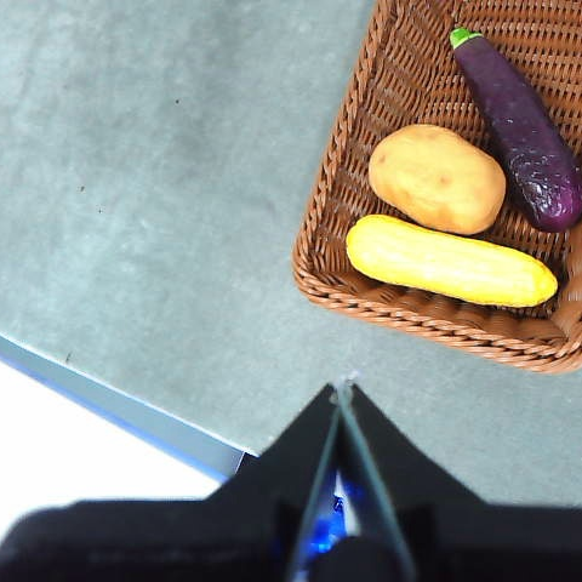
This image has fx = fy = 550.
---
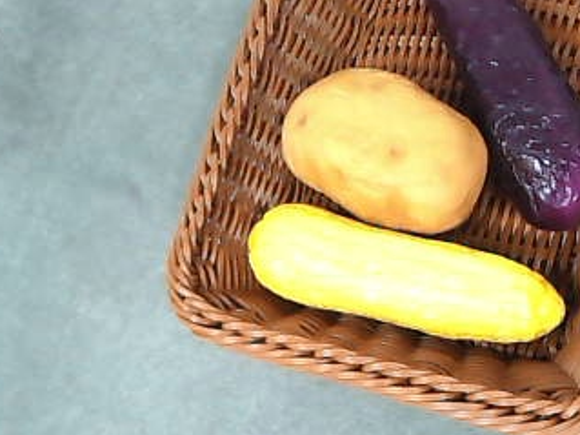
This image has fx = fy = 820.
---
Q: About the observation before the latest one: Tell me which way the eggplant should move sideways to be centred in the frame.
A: left
